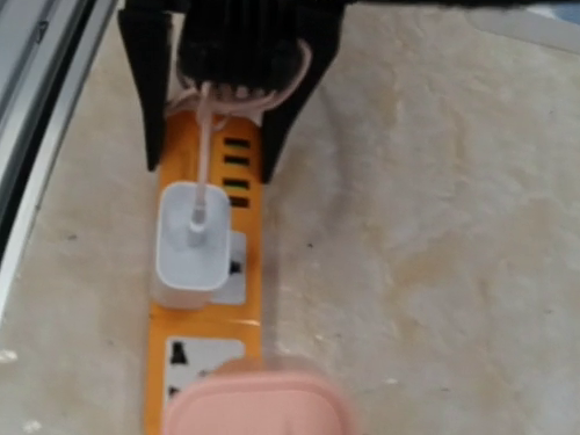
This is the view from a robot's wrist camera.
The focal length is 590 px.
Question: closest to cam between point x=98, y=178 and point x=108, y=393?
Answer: Point x=108, y=393

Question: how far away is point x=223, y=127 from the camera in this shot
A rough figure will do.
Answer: 0.29 m

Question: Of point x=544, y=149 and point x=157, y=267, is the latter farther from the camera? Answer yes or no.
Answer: No

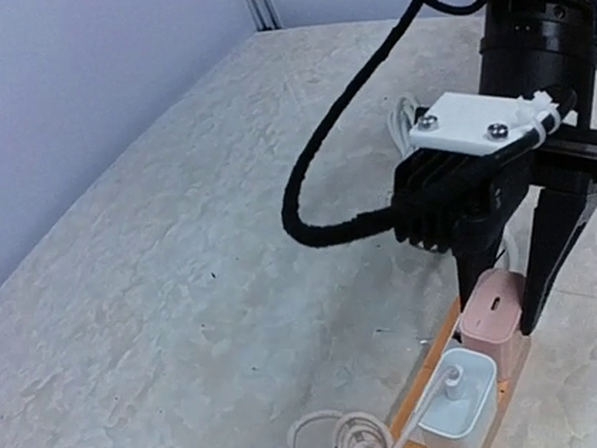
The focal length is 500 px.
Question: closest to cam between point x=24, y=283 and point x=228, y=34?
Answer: Point x=24, y=283

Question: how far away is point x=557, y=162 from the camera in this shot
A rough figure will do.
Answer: 0.18 m

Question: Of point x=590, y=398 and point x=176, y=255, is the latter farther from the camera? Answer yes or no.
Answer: Yes

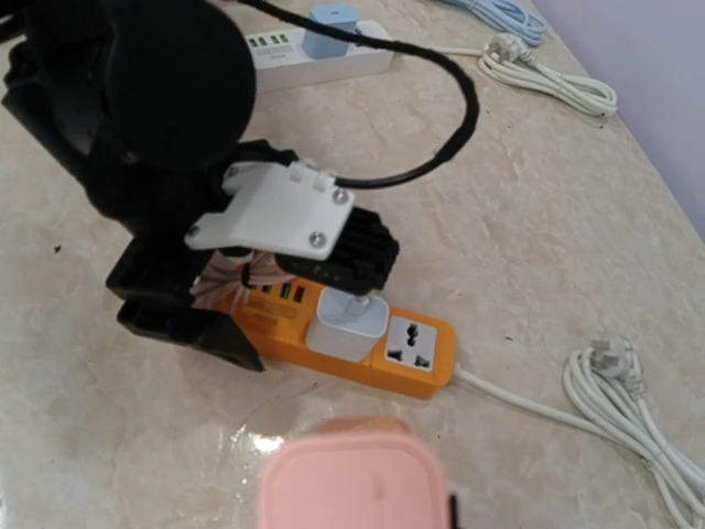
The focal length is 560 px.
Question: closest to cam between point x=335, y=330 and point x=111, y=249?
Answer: Point x=335, y=330

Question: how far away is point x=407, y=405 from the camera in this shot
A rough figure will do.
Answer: 0.38 m

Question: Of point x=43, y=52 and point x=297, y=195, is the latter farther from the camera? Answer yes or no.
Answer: Yes

